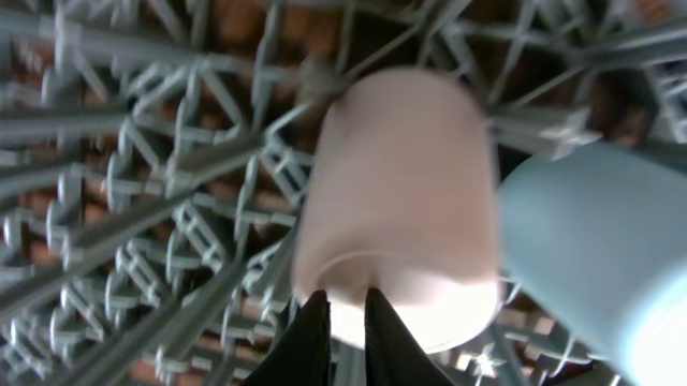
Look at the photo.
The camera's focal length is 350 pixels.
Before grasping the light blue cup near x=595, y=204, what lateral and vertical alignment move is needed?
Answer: 0.088 meters right, 0.017 meters up
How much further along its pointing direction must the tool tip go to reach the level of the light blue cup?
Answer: Approximately 0.036 meters
